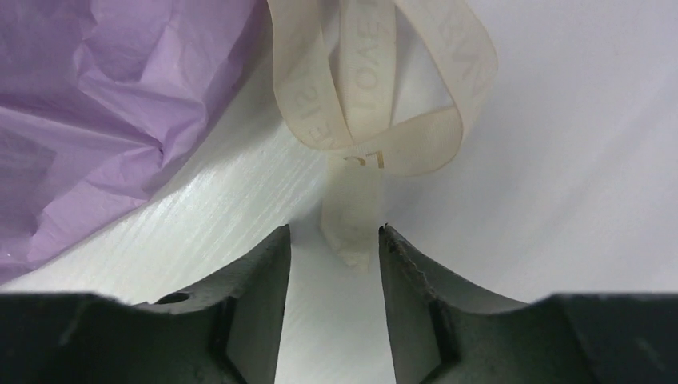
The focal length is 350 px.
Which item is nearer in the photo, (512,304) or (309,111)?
(512,304)

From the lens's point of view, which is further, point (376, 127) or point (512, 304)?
point (376, 127)

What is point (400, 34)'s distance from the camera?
0.458 ft

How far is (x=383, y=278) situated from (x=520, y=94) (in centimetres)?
9.7

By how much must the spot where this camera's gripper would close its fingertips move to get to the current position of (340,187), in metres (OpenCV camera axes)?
(0.003, -0.019, 0.001)

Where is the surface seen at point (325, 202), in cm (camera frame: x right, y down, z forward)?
(-0.5, 0.4, 15.1)

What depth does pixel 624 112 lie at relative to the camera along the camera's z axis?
15.1 cm

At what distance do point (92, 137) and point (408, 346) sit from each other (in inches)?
4.38

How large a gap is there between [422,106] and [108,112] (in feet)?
0.378

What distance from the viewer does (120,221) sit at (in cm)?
14.8

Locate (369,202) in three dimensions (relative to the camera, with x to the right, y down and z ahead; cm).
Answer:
(1.4, 0.4, 15.2)

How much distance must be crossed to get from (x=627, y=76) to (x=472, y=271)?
0.353 ft

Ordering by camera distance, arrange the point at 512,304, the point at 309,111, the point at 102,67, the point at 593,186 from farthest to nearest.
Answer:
the point at 593,186 → the point at 309,111 → the point at 102,67 → the point at 512,304

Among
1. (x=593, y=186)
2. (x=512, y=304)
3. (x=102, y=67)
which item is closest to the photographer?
(x=512, y=304)

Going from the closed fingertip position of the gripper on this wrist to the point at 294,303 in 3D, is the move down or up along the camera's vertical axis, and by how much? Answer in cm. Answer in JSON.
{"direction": "down", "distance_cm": 3.4}

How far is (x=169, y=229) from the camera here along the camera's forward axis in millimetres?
150

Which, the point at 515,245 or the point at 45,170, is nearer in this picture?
the point at 45,170

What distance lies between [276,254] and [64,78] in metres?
0.084

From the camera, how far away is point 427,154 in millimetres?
137

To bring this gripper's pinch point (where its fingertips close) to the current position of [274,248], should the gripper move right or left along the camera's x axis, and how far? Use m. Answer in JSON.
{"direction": "left", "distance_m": 0.019}

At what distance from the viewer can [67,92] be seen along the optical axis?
105 millimetres

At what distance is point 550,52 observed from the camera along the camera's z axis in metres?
0.144

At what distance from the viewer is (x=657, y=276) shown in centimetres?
16.6

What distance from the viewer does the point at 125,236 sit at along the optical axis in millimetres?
149

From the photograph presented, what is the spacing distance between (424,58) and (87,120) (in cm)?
12.3

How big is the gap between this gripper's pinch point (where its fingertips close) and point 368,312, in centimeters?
4.4

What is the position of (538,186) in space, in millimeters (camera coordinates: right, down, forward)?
(91, -3, 155)
